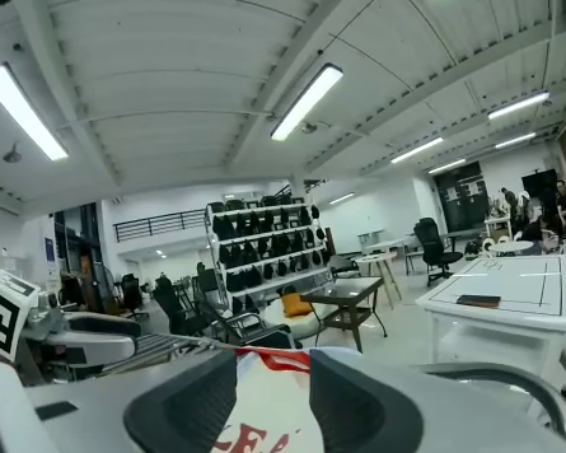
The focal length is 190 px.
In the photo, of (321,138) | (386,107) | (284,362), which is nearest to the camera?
(284,362)

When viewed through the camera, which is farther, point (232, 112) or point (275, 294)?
point (275, 294)

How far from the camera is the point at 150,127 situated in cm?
196.5

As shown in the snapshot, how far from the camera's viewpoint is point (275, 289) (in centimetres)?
334.5

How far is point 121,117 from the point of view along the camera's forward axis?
1603 mm

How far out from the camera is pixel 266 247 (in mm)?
3090

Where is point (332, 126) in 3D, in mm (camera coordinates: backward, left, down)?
(-2633, -713, -1446)

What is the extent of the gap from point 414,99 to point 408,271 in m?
3.419

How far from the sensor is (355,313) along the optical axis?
1431 mm

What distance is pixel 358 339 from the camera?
55.91 inches

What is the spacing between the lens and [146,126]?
1919mm

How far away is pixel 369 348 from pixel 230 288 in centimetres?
197.2

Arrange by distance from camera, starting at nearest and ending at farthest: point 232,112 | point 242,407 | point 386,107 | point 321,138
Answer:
point 242,407 < point 232,112 < point 386,107 < point 321,138

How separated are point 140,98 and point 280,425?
8.308 ft

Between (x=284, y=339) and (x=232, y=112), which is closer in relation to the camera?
(x=284, y=339)

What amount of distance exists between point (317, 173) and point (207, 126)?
2.769 m

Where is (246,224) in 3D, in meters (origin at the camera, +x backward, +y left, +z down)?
(-2.984, 0.579, -0.037)

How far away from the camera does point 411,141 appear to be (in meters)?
4.027

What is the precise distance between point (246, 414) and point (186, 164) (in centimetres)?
360.1

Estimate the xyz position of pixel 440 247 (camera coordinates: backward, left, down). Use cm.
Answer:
(-282.3, -275.1, 27.9)

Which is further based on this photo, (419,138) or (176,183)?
(419,138)

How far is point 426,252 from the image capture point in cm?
285.5

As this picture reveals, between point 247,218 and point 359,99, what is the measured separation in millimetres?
2439
